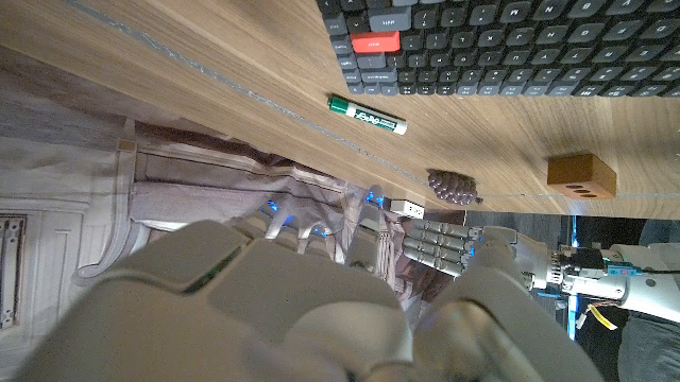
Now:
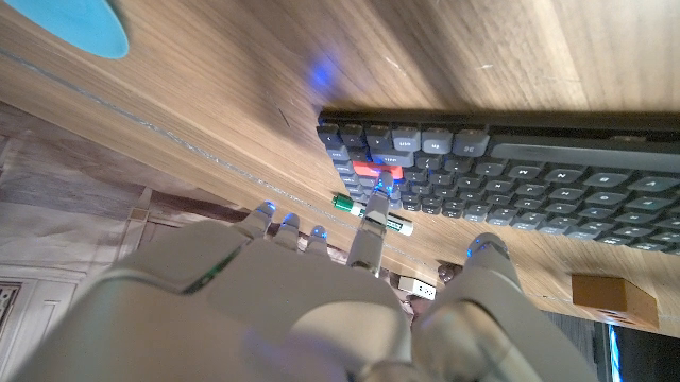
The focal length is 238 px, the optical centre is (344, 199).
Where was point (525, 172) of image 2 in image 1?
[516, 12]
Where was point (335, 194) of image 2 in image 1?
[329, 96]
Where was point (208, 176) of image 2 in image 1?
[193, 97]
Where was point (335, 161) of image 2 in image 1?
[332, 38]
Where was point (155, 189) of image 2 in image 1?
[138, 119]
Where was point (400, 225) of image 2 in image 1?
[394, 124]
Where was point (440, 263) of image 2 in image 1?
[430, 173]
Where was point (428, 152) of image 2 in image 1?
[426, 3]
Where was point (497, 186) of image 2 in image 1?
[489, 38]
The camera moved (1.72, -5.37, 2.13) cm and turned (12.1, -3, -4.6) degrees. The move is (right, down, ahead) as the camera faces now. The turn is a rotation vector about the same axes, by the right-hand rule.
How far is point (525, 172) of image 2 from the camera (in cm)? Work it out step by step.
In image 1: (516, 12)
Lens distortion: small, but non-square pixels can throw off triangulation
Depth ≈ 14.5 cm
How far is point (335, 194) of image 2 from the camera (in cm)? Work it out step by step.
In image 1: (329, 96)
Lens distortion: small, but non-square pixels can throw off triangulation
Depth ≈ 33.1 cm
